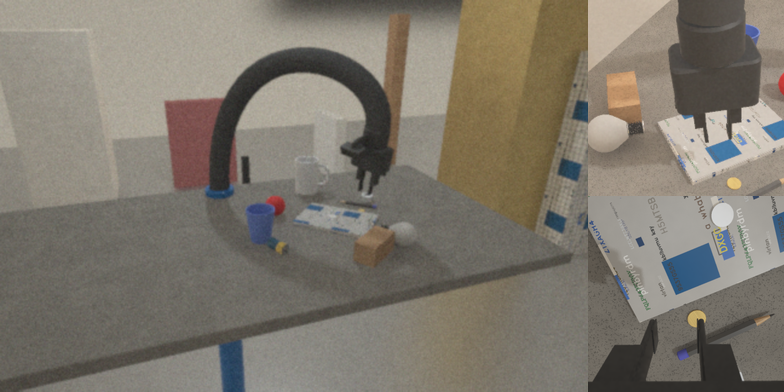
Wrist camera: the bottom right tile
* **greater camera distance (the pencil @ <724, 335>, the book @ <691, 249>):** the pencil
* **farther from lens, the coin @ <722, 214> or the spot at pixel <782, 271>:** the spot at pixel <782, 271>
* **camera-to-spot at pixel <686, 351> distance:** 21.5 centimetres
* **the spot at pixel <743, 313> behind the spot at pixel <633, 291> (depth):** 2.9 centimetres
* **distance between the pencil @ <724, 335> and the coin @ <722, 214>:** 12.2 centimetres
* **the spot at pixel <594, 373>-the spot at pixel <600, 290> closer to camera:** the spot at pixel <600, 290>
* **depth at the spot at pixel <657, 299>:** 19.2 centimetres
